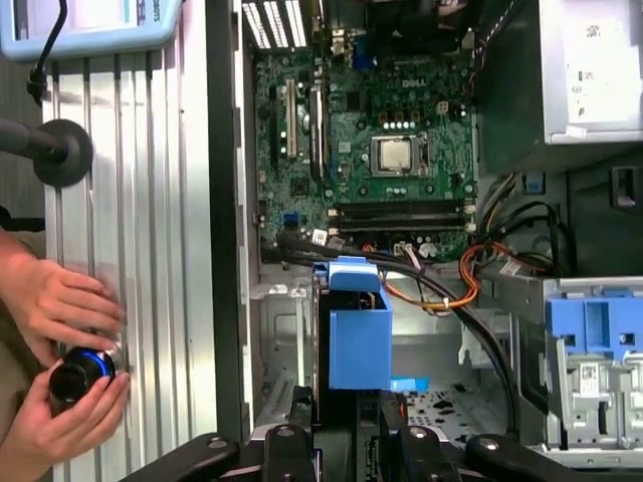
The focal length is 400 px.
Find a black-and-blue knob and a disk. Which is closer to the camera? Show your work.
Black-and-blue knob: at (81, 373), depth ~ 43.5 cm
Disk: at (359, 336), depth ~ 12.3 cm
Comparison: 12.3 < 43.5
Answer: disk
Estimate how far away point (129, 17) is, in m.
0.446
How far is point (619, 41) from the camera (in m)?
0.300
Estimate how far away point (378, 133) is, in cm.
44.6
